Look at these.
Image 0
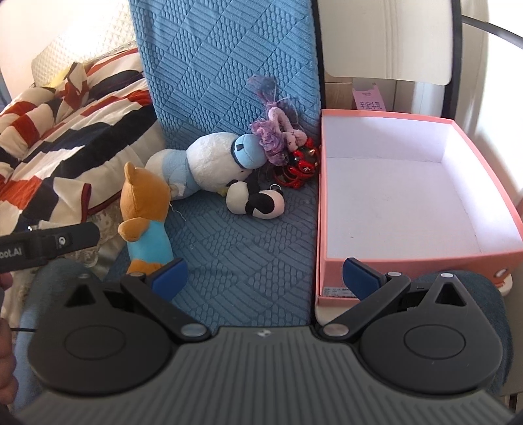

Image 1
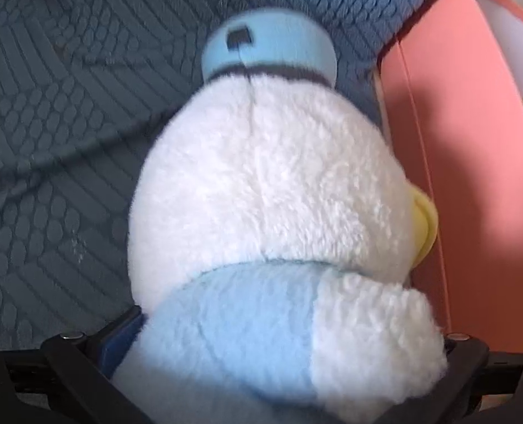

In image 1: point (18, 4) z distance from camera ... 10 inches
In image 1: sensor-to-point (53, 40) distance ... 10 inches
